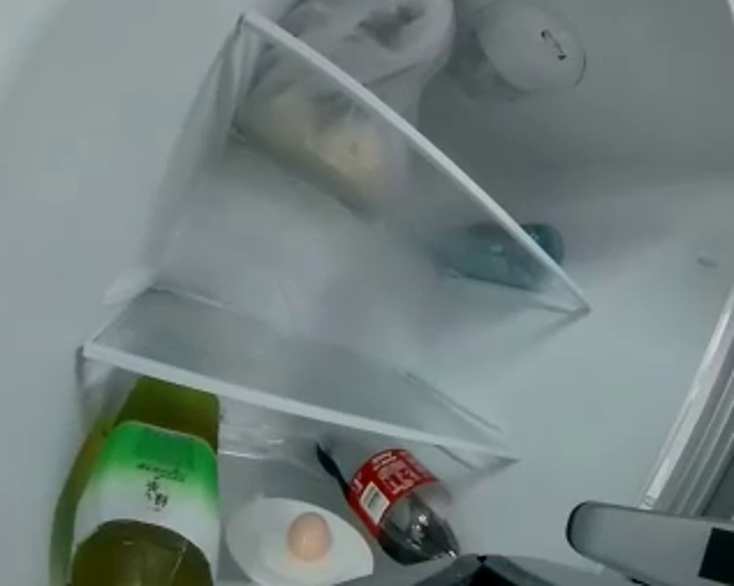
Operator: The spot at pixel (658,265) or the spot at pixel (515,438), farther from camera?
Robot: spot at pixel (515,438)
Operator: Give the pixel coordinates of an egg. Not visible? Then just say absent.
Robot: (309,538)
